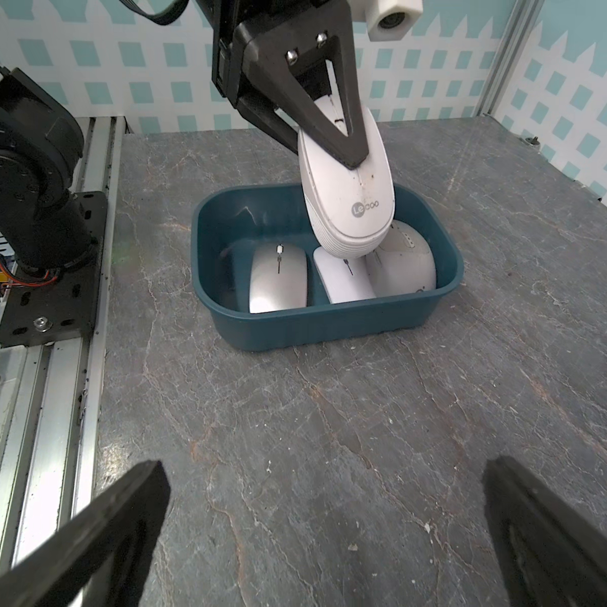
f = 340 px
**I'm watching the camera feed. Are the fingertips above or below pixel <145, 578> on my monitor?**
above

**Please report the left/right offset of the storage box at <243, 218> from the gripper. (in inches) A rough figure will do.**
4 inches to the left

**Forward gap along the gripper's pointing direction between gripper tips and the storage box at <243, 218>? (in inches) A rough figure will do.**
12 inches

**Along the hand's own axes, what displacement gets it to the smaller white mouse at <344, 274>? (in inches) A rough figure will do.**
1 inch to the right, 2 inches down, 10 inches forward

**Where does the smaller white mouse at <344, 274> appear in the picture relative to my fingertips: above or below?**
above

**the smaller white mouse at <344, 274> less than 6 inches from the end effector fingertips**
no

